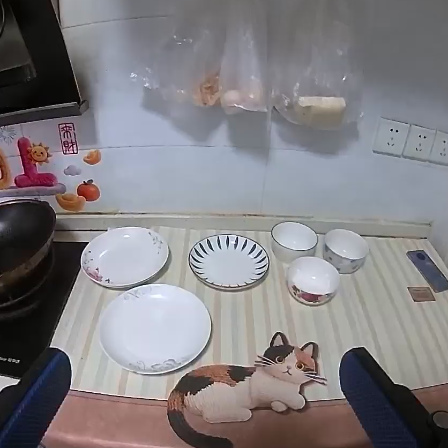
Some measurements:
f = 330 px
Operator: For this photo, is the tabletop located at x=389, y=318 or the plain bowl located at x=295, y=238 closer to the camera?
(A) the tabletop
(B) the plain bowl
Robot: (A) the tabletop
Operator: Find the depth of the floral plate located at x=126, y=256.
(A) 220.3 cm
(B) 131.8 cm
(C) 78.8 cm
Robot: (C) 78.8 cm
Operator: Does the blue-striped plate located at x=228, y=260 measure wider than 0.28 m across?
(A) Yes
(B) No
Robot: (B) No
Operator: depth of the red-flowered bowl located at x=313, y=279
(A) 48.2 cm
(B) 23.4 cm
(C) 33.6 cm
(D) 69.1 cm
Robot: (D) 69.1 cm
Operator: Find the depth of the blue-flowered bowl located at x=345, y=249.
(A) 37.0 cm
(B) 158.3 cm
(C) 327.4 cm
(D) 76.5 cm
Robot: (D) 76.5 cm
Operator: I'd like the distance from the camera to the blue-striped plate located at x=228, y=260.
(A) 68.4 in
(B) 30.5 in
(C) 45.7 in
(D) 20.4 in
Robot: (B) 30.5 in
